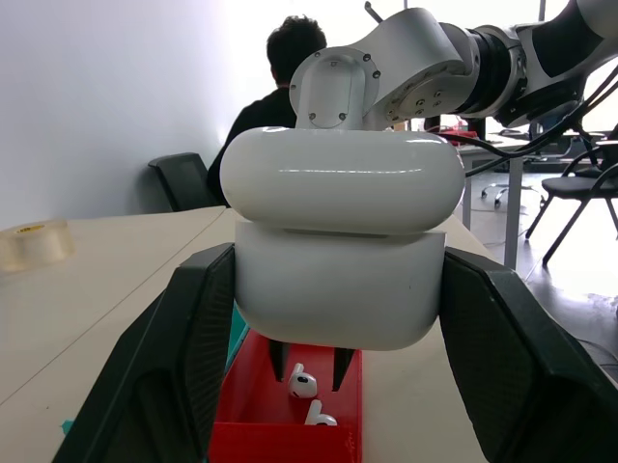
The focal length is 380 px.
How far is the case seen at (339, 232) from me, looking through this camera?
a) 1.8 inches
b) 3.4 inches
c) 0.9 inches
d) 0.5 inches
b) 3.4 inches
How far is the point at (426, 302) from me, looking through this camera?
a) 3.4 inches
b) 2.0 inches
a) 3.4 inches
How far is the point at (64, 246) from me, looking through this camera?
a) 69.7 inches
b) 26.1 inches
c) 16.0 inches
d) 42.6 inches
b) 26.1 inches
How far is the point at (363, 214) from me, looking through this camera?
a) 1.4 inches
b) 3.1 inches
b) 3.1 inches
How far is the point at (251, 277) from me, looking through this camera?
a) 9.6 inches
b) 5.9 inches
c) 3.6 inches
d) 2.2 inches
c) 3.6 inches
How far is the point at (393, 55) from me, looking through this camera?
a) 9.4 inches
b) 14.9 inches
a) 9.4 inches
